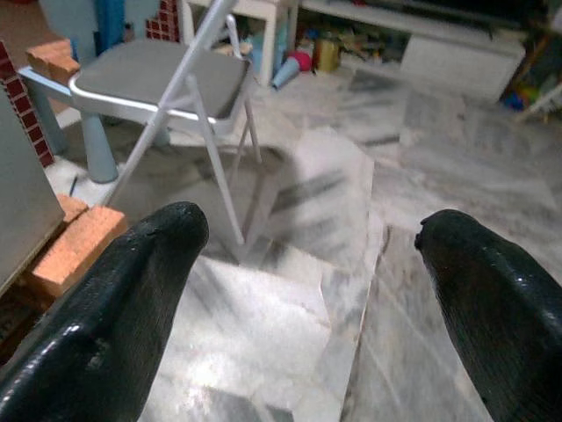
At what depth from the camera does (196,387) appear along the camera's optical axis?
0.752m

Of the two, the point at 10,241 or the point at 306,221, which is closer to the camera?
the point at 10,241

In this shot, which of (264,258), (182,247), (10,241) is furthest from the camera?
(264,258)

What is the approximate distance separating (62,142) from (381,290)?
1.158 m

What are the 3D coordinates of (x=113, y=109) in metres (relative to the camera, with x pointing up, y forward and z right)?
(0.215, 0.783, -0.371)

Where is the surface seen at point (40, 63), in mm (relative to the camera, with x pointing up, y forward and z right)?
(405, 1006, -683)

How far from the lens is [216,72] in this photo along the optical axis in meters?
0.920

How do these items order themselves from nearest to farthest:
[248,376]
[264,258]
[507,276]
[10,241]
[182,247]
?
[507,276]
[182,247]
[10,241]
[248,376]
[264,258]

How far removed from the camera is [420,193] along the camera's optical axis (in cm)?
130.7

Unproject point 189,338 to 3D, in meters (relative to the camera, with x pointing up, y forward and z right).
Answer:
(-0.303, 0.823, -0.215)

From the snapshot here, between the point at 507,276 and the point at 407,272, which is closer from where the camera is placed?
the point at 507,276

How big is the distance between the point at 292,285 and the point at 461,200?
2.497 ft

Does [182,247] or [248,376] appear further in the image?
[248,376]

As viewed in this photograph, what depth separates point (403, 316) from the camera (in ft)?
3.051

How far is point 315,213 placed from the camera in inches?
45.93

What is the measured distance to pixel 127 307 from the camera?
0.203 ft

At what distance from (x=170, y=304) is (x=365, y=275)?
0.977m

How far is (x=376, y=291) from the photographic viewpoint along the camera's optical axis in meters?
0.975

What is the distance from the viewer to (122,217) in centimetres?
80.1

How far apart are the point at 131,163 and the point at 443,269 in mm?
854

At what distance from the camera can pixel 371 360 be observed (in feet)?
2.756

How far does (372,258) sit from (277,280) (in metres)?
0.300

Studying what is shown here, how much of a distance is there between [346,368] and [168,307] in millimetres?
833
